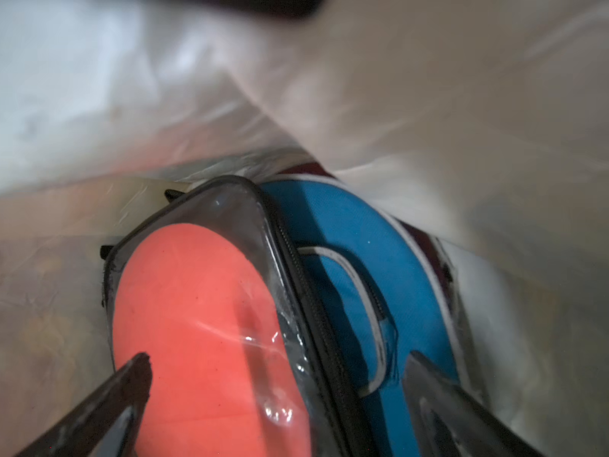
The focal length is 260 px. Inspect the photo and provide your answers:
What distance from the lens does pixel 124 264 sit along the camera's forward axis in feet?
0.602

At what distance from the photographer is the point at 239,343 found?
150mm

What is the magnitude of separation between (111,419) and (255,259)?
0.091 metres

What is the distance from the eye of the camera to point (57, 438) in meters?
0.055

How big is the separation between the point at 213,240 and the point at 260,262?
0.114 feet

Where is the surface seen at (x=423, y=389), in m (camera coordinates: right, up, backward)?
(0.038, -0.049, -0.089)

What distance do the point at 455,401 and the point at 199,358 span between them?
5.37 inches

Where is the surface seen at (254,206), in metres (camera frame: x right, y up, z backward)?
(-0.029, 0.012, -0.145)

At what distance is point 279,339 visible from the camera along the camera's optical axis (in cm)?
14.4

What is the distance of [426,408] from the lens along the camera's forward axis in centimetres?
8.7

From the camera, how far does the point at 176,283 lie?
0.526 ft

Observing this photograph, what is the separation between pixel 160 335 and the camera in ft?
0.533

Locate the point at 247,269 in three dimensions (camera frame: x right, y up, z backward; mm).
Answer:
(-34, -23, -150)

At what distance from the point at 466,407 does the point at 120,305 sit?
211 millimetres

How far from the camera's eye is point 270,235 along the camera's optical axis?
0.144 m

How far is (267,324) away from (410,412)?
0.078m

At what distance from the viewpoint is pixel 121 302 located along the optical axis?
17.9cm
